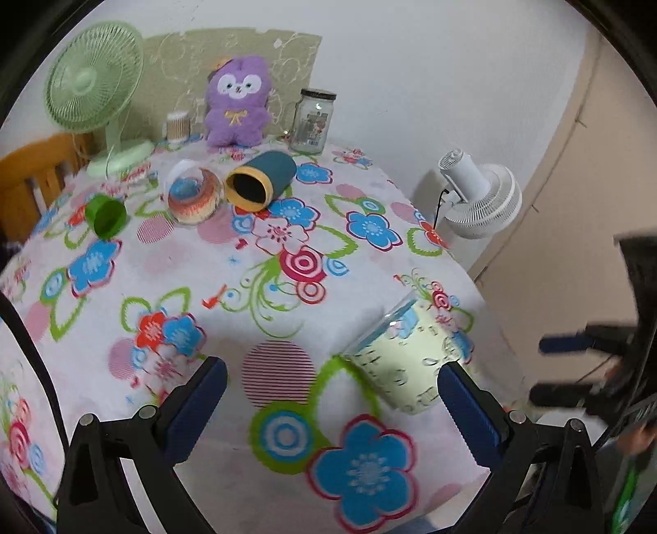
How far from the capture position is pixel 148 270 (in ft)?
0.698

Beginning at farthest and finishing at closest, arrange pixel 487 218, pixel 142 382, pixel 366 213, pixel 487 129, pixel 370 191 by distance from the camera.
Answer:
pixel 487 129
pixel 487 218
pixel 370 191
pixel 366 213
pixel 142 382

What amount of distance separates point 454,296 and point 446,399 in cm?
22.6

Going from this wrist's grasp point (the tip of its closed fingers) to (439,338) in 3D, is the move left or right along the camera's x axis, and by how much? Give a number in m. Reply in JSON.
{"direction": "right", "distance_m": 0.076}

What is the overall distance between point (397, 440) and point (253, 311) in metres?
0.164

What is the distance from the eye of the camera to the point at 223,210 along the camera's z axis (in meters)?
0.296

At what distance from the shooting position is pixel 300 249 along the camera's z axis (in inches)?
11.04

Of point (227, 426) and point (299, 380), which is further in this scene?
point (299, 380)

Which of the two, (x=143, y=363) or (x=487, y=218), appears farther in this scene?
(x=487, y=218)

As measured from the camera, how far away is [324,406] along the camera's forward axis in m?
0.176

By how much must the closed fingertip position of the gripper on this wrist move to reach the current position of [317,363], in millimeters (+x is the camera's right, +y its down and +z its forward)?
(-11, 28, 68)

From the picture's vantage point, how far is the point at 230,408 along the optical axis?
0.517 ft

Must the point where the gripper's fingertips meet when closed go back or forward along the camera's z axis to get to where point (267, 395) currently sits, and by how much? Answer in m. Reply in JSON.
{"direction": "forward", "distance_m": 0.041}

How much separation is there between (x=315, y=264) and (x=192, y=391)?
8.13 inches

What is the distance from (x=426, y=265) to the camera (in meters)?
0.317

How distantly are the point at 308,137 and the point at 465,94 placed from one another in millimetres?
567

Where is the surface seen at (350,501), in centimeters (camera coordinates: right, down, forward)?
(1.4, 15.1, 12.9)

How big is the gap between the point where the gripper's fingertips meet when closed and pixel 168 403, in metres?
0.085

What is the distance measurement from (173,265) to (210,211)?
9.2 centimetres

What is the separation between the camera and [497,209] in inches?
22.37

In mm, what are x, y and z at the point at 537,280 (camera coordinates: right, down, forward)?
(920, -25, 849)

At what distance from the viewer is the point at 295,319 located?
221mm

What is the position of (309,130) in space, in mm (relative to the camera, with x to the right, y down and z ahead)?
(-43, -313, 437)

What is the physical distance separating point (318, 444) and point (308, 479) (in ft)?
0.092

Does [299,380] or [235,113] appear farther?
[235,113]

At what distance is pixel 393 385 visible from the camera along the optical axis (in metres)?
0.160

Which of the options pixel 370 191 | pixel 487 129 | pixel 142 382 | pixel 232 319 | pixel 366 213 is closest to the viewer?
pixel 142 382
